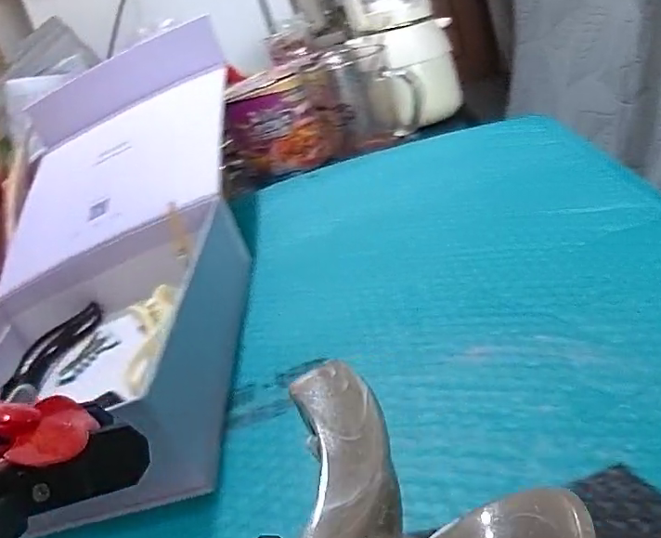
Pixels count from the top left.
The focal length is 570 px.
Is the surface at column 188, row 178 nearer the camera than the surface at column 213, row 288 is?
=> no
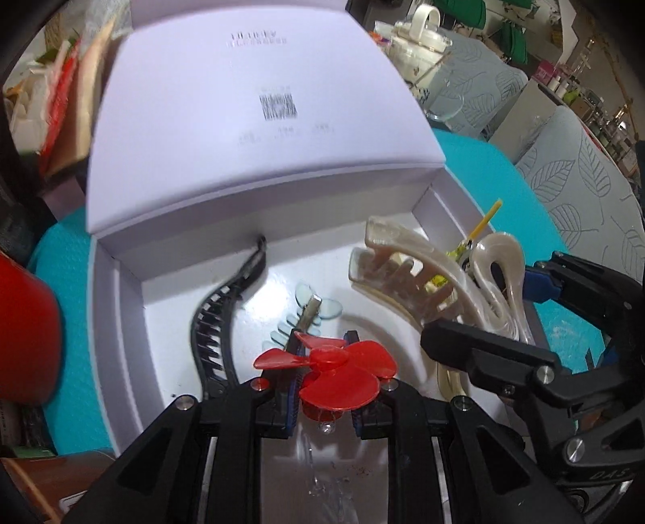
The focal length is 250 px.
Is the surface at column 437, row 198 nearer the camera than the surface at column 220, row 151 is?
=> no
